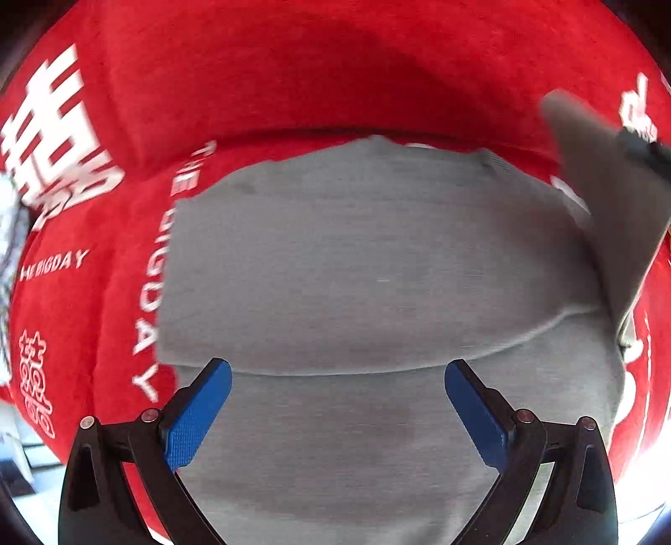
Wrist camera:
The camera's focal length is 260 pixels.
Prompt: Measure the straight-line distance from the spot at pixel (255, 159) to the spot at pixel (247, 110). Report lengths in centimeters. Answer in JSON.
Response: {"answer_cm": 5.5}

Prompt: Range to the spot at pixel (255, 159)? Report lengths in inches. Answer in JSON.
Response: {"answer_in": 9.4}

